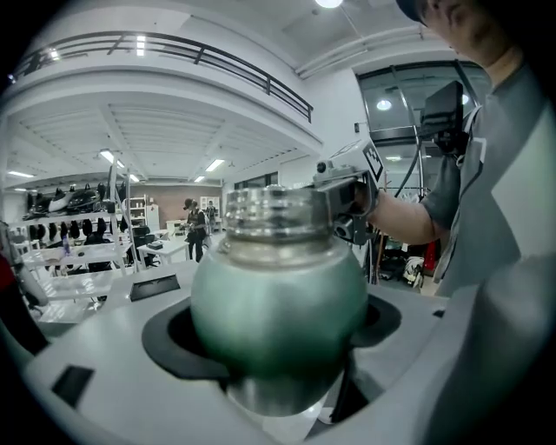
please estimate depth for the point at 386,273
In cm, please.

~186.6 centimeters

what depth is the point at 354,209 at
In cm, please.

~17.2 centimeters

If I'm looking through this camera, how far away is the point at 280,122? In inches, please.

~72.5 inches

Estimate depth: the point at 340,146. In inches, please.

~95.8 inches

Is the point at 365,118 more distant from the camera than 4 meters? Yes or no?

no

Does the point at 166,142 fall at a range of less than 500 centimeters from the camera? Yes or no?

yes

